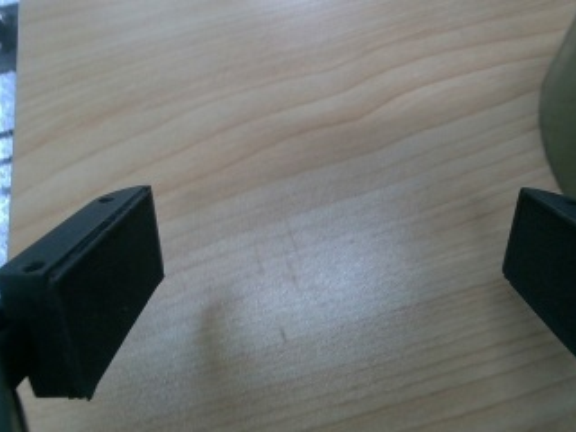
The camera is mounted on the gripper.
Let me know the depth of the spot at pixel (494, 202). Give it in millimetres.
122 millimetres
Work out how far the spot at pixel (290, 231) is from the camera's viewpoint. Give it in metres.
0.125 metres
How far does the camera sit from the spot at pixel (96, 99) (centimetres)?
16.0 centimetres
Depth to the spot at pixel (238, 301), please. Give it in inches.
4.6 inches
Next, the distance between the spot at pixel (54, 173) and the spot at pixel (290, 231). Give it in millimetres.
90 millimetres
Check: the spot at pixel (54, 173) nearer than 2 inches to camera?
no
